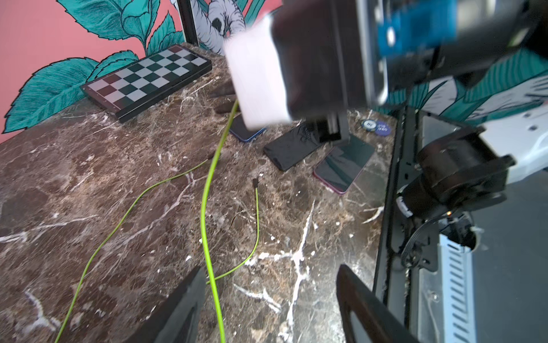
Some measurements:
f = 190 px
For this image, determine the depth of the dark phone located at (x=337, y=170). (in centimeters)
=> 38.8 centimeters
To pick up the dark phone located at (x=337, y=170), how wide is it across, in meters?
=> 0.072 meters
